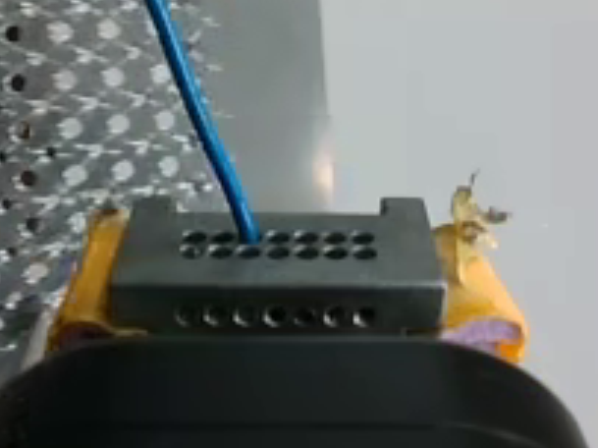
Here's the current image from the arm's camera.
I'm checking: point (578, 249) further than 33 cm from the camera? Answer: Yep
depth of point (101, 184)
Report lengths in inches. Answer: ~14.7 in
